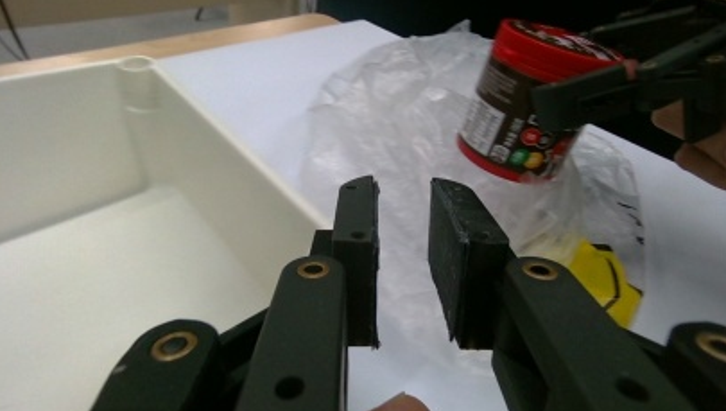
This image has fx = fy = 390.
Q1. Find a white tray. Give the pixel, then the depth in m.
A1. (208, 131), 0.186 m

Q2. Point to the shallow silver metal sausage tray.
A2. Not in view

